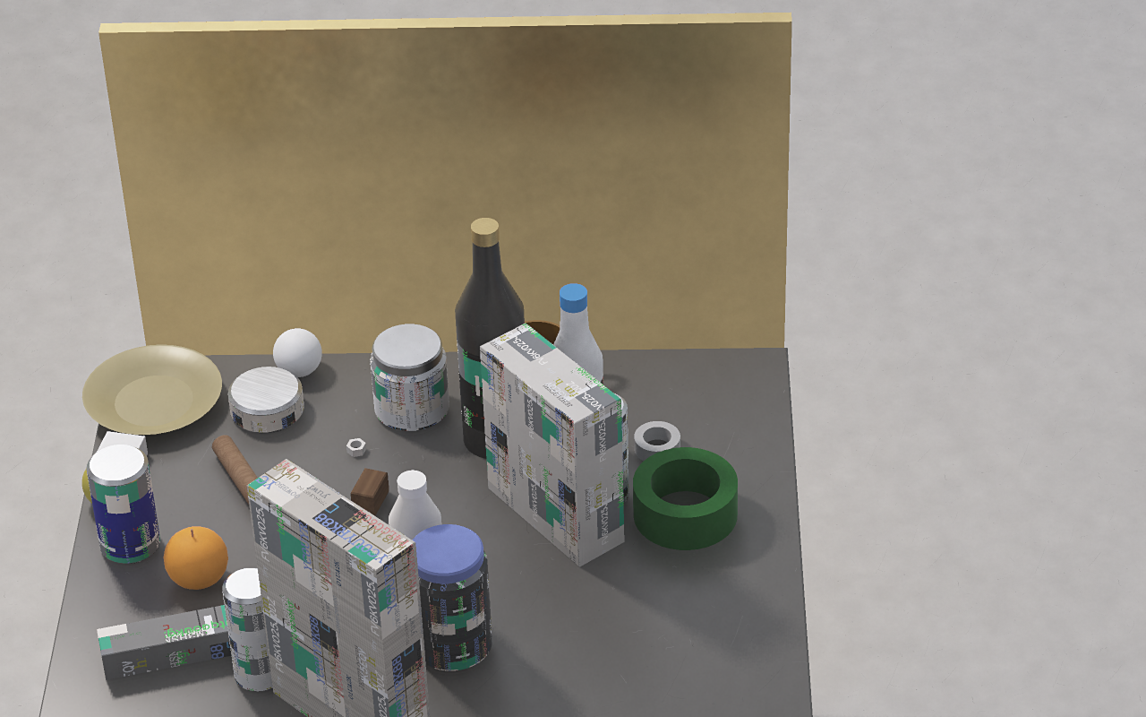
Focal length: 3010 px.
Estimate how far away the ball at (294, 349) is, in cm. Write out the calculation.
True span ≈ 5.5 cm
Edge pixels: (277, 341), (319, 362)
Apparent span = √((319 − 277)² + (362 − 341)²) = 47 px
Depth = focal length × true span / apparent span = 3010 × 5.5 / 47 = 352.2 cm
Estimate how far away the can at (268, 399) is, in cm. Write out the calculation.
True span ≈ 8.4 cm
Edge pixels: (229, 404), (303, 395)
Apparent span = √((303 − 229)² + (404 − 395)²) = 75 px
Depth = focal length × true span / apparent span = 3010 × 8.4 / 75 = 337.1 cm
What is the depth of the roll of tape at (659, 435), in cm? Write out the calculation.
True span ≈ 5.3 cm
Edge pixels: (634, 445), (677, 429)
Apparent span = √((677 − 634)² + (445 − 429)²) = 46 px
Depth = focal length × true span / apparent span = 3010 × 5.3 / 46 = 346.8 cm
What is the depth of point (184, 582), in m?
3.21
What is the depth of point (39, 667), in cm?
441.5
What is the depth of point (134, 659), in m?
3.13
